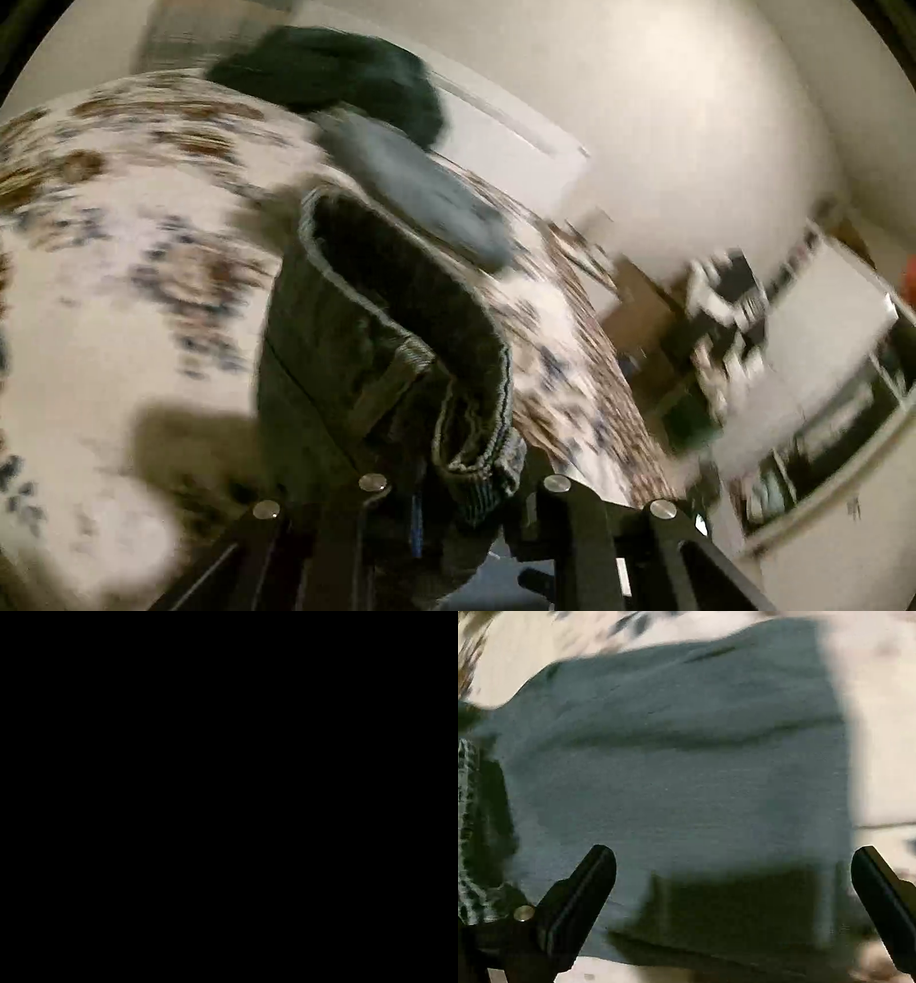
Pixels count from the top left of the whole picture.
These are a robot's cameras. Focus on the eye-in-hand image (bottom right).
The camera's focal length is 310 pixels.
estimated depth of point column 670, row 972 = 0.198 meters.
straight-line distance point column 500, row 667 to point column 674, row 742 = 0.305 meters.
depth of point column 626, row 725 = 0.210 meters.
point column 715, row 653 camera distance = 0.192 meters.
